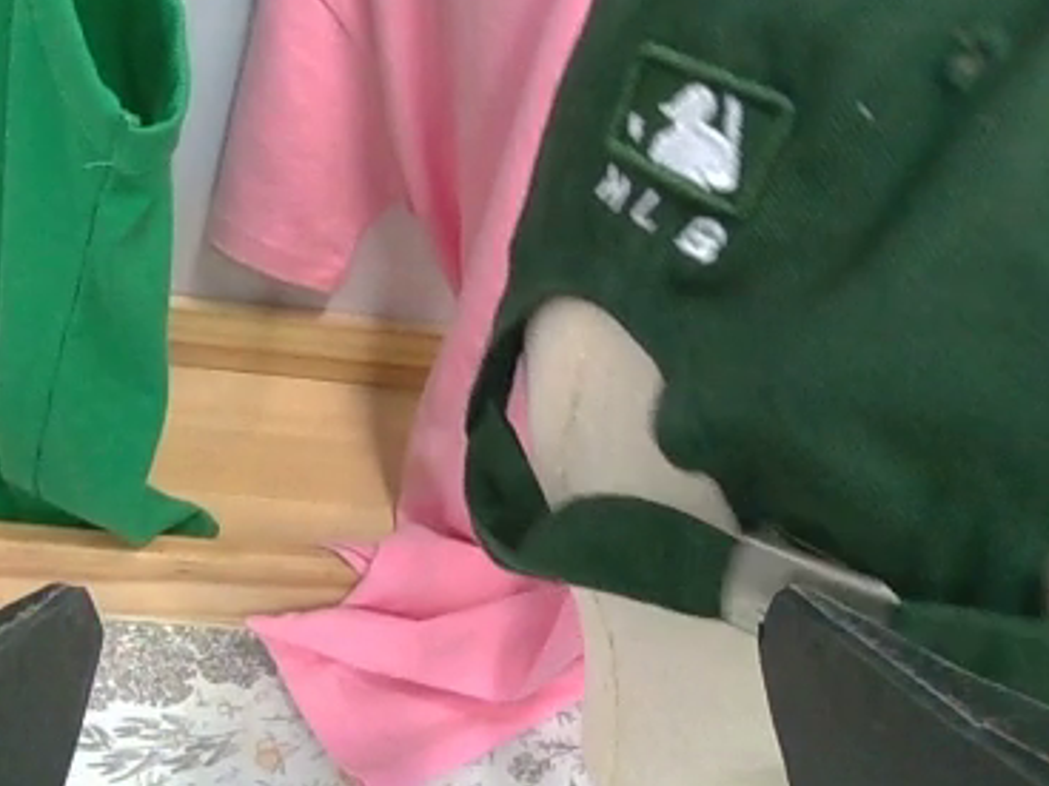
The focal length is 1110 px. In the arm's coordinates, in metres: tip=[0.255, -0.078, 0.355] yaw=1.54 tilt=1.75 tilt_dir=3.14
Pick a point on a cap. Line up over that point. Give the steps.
Cap: pixel (962, 200)
Spot straight below the gripper: below the image
Gap right in the image ≈ 0.056 m
Gap up in the image ≈ 0.016 m
Image right, in the arm's axes = (cos(yaw), sin(yaw)) = (cos(1.54), sin(1.54)) = (0.031, 1.000)
Image up, in the arm's axes = (-sin(yaw), cos(yaw)) = (-1.000, 0.031)
Move = gap right · image right + gap up · image up = 0.056 · (0.031, 1.000) + 0.016 · (-1.000, 0.031) = (-0.014, 0.056) m
Goal = tip + move = (0.255, -0.078) + (-0.014, 0.056) = (0.241, -0.022) m
Length of the move = √((-0.014)² + 0.056²) = 0.058 m
Lined up already (within 0.02 m)? 0.058 ≥ 0.02, so no
